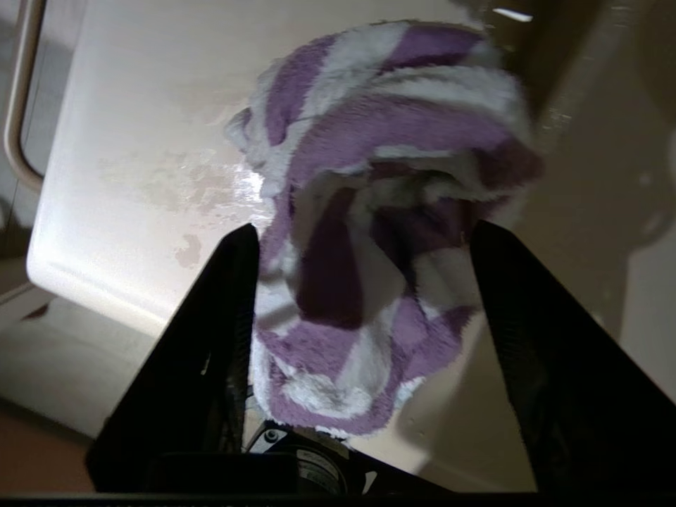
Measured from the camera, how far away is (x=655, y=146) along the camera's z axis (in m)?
0.28

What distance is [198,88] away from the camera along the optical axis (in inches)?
9.95

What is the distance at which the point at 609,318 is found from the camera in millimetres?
310

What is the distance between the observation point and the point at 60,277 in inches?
11.17

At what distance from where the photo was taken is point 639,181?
28.8cm

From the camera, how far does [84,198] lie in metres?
0.27

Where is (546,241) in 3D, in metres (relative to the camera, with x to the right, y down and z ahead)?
(0.132, -0.007, 0.294)

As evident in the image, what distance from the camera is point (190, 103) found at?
0.26 metres

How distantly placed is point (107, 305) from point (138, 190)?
0.08m

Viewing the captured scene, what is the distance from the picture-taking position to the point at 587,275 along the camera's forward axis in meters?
0.30

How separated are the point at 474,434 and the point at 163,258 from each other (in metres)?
0.24

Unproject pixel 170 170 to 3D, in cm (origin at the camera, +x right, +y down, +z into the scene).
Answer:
(-9.8, -4.8, 26.4)

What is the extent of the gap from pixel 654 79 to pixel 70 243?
0.36 m

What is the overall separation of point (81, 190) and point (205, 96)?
0.10m
